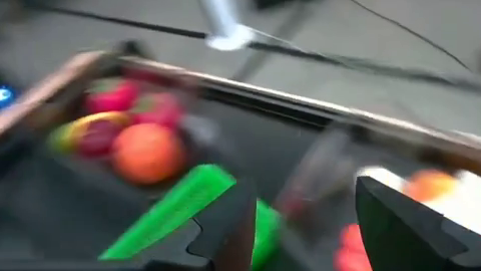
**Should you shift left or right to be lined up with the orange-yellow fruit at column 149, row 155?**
Left.

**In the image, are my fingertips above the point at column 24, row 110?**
No.

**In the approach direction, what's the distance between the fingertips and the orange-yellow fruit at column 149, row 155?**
26.6 cm.

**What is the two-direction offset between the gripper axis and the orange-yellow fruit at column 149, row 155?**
17.2 cm to the left, 10.0 cm down.

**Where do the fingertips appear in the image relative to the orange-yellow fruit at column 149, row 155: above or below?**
Below.

